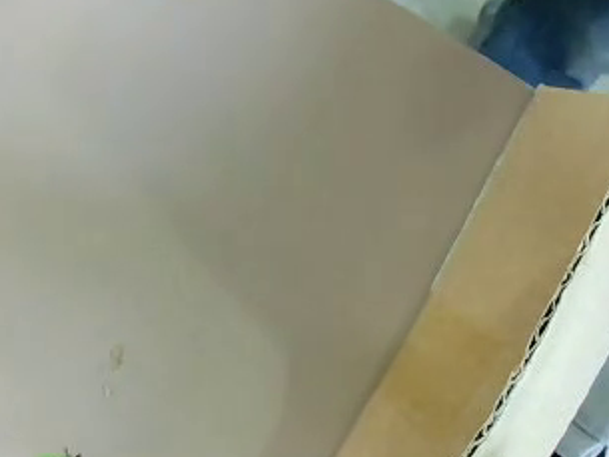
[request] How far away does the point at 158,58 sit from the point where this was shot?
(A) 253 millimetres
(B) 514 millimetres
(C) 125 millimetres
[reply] (A) 253 millimetres
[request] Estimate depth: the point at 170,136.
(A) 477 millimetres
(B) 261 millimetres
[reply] (B) 261 millimetres
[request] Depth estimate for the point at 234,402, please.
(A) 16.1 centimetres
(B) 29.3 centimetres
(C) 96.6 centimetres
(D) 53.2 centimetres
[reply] (B) 29.3 centimetres
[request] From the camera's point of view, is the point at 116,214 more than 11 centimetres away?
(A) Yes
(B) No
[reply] (A) Yes
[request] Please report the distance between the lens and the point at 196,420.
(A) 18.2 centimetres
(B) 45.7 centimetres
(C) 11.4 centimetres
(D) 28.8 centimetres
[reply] (D) 28.8 centimetres
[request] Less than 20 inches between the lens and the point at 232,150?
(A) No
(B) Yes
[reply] (B) Yes
